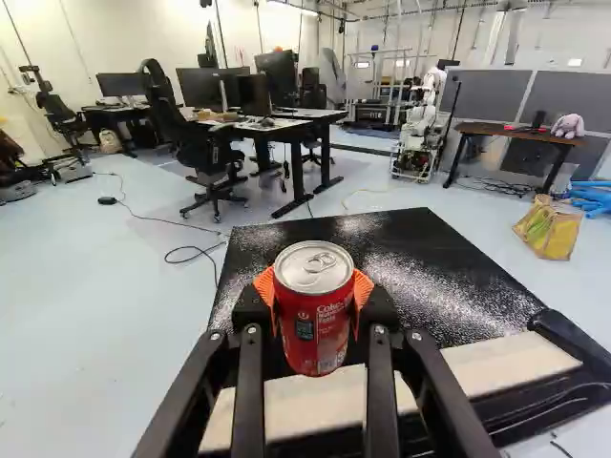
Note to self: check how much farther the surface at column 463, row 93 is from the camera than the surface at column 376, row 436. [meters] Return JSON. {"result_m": 2.59}
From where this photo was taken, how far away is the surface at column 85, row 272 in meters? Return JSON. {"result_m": 1.55}
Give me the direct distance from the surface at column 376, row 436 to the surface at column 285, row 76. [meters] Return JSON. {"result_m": 2.36}
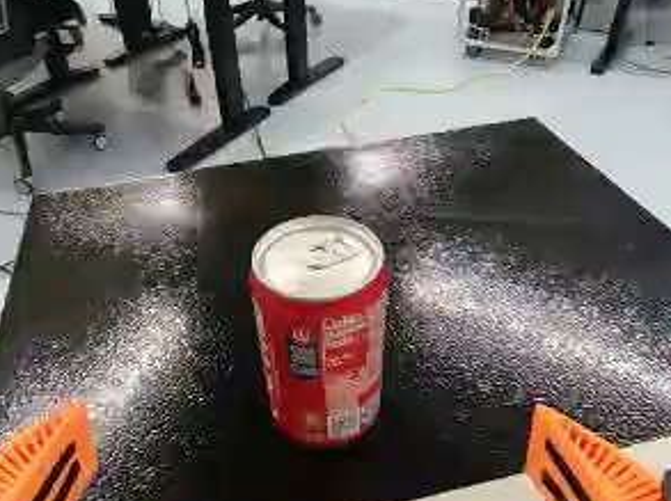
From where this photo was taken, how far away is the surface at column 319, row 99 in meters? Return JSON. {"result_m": 2.58}
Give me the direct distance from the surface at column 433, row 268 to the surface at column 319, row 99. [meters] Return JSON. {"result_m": 2.31}
